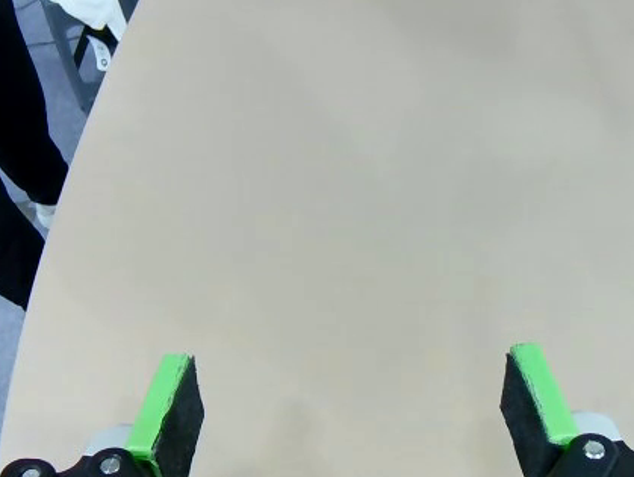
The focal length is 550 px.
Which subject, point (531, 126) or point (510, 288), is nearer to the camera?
point (510, 288)

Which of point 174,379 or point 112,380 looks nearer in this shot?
point 174,379

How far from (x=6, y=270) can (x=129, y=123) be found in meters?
0.62

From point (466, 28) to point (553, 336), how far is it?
0.831ft

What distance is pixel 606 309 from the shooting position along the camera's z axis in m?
0.30

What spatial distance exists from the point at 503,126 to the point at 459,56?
0.07 metres

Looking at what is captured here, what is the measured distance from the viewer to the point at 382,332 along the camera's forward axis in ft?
1.02

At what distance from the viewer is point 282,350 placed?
0.31 metres

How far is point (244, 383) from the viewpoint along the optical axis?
11.98 inches

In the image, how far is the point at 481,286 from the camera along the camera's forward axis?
31.6 centimetres

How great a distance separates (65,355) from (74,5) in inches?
44.77

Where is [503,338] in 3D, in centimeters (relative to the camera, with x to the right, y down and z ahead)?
(10.7, 5.9, 30.2)

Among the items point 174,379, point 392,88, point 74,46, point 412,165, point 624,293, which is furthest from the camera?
point 74,46

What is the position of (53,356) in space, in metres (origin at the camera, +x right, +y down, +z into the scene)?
(-0.169, 0.076, 0.319)

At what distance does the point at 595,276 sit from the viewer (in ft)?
1.02

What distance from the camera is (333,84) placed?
391 mm

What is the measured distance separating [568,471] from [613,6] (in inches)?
18.43

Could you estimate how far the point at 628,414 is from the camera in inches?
10.75

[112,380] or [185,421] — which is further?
[112,380]

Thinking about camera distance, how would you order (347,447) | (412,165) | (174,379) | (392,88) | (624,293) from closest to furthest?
(174,379), (347,447), (624,293), (412,165), (392,88)

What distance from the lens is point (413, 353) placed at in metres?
0.30

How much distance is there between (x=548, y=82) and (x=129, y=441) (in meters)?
0.38

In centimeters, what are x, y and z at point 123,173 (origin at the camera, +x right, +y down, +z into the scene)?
(-13.8, -4.5, 37.3)
